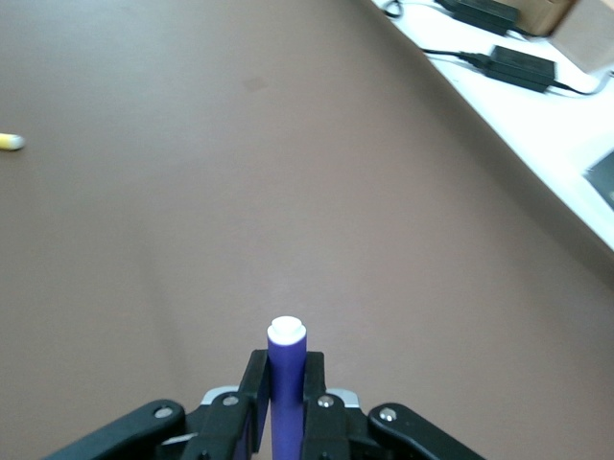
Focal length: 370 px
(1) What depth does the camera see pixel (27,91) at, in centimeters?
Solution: 46.7
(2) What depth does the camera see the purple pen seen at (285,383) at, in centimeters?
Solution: 15.3
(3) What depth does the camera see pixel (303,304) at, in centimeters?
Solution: 38.3
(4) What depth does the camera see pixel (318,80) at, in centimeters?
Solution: 53.1
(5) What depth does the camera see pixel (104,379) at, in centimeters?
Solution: 33.2
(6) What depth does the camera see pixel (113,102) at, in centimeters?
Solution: 47.4
